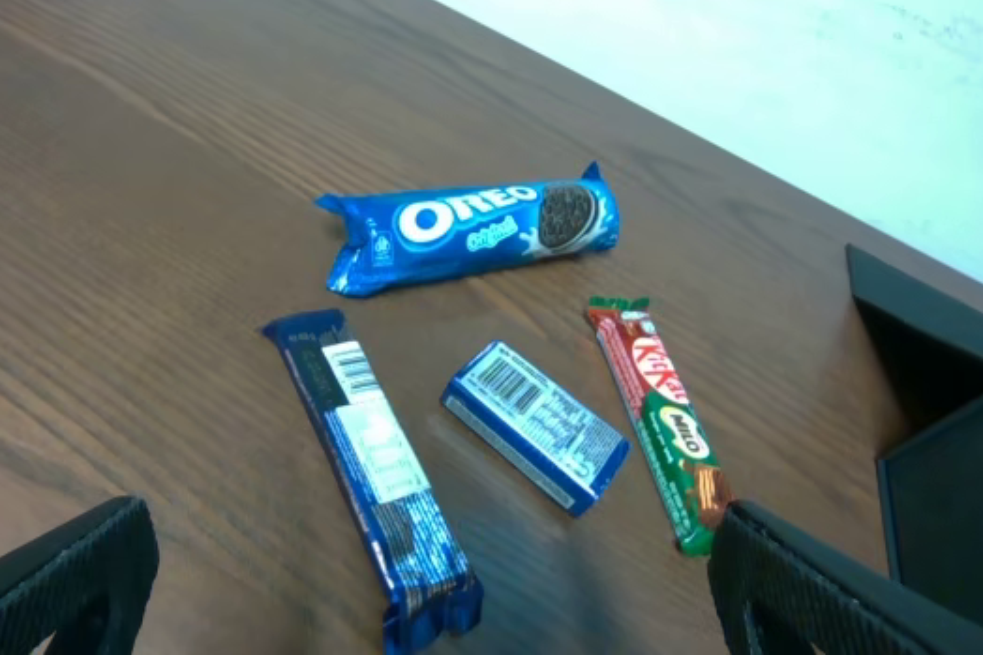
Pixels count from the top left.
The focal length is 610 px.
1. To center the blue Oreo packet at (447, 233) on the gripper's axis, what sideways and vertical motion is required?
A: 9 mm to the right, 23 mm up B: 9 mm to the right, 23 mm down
B: 9 mm to the right, 23 mm down
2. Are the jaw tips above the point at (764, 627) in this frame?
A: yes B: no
A: yes
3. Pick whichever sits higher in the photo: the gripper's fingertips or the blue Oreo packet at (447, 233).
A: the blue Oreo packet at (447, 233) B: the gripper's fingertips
A: the blue Oreo packet at (447, 233)
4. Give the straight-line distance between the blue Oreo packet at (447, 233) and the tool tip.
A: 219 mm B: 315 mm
A: 219 mm
